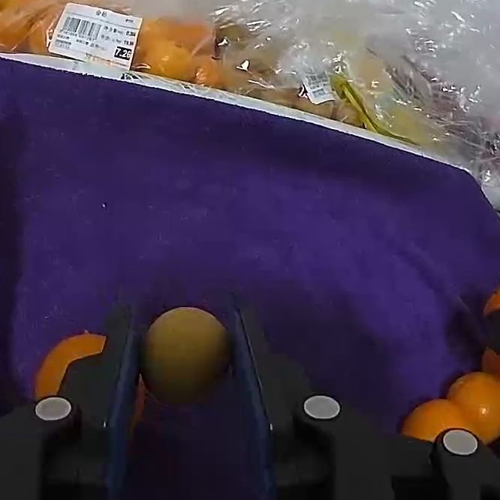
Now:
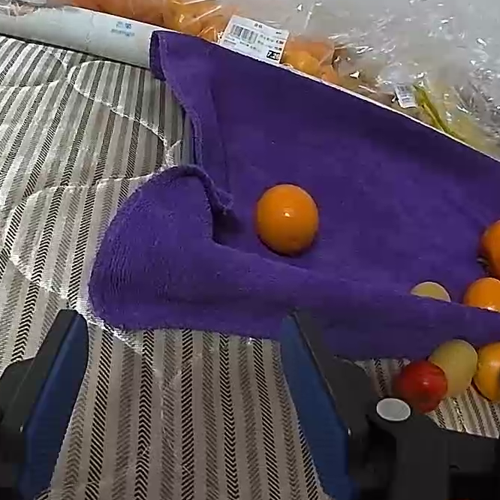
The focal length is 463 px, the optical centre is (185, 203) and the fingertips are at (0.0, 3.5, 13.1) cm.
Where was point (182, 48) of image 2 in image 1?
out of view
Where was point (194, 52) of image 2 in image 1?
out of view
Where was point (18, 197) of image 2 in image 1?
out of view
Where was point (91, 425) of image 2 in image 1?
out of view
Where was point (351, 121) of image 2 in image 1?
[235, 144]
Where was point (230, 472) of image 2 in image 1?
out of view
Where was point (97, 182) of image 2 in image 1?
out of view
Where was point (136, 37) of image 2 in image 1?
out of view
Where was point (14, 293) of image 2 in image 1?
out of view
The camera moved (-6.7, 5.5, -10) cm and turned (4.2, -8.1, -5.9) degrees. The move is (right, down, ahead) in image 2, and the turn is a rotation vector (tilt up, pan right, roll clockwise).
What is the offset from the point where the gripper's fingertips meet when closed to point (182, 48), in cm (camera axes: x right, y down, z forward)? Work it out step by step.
Same point in image 1: out of view, so can't triangulate
Depth ≈ 29.2 cm
Right of the camera ≈ -0.1 cm
Down from the camera ≈ -10.2 cm
From the fingertips = (right, down, depth) - fingertips = (-0.1, -10.2, 29.2) - (0.0, 3.5, 13.1) = (-0.1, -13.7, 16.1) cm
Between the fingers? no
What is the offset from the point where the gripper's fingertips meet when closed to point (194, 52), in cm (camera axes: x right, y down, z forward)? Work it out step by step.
Same point in image 1: out of view, so can't triangulate
Depth ≈ 29.5 cm
Right of the camera ≈ 0.6 cm
Down from the camera ≈ -10.0 cm
From the fingertips = (right, down, depth) - fingertips = (0.6, -10.0, 29.5) - (0.0, 3.5, 13.1) = (0.6, -13.5, 16.4) cm
Between the fingers? no
